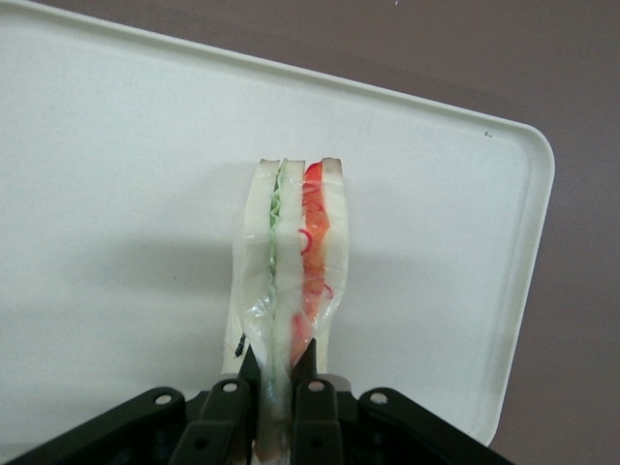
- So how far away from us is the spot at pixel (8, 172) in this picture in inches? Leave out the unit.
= 8.0
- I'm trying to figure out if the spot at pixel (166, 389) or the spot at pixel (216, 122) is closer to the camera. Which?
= spot at pixel (166, 389)
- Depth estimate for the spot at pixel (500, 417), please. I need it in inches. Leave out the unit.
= 12.1
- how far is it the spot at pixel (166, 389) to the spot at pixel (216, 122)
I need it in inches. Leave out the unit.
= 6.3
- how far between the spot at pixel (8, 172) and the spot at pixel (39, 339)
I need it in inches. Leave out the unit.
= 3.8
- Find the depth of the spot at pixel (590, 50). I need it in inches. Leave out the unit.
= 11.0
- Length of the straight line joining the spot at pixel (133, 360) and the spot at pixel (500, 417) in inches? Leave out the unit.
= 11.3
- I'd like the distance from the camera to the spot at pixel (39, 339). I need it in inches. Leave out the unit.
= 8.6
